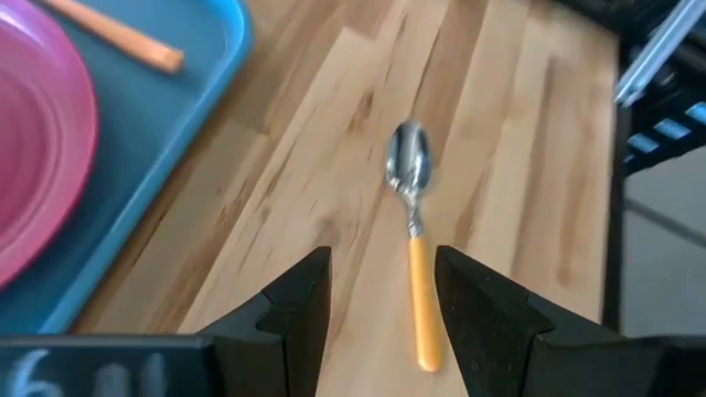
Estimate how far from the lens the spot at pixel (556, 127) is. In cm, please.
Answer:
38 cm, roughly.
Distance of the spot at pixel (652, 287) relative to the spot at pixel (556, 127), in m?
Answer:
Around 1.51 m, point to point.
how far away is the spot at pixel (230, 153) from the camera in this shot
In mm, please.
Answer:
The camera is 272 mm from the spot at pixel (230, 153).
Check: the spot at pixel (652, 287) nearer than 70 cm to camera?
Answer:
no
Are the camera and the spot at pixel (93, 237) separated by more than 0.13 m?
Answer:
yes
